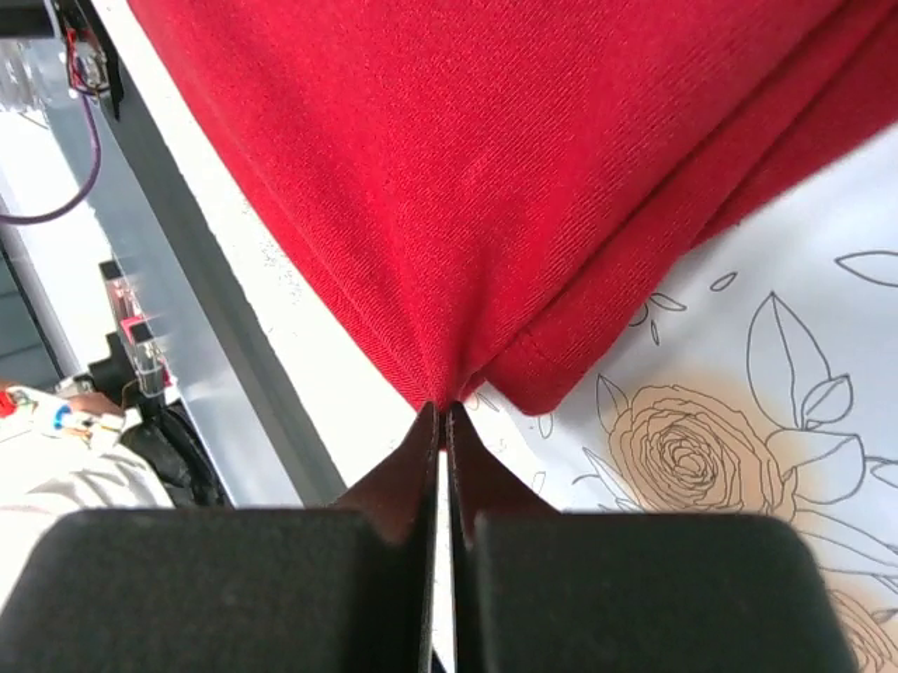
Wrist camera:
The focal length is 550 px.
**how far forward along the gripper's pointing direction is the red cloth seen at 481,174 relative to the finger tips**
21 millimetres.

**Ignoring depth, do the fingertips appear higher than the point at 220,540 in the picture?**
Yes.

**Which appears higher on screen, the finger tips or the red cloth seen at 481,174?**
The red cloth seen at 481,174.

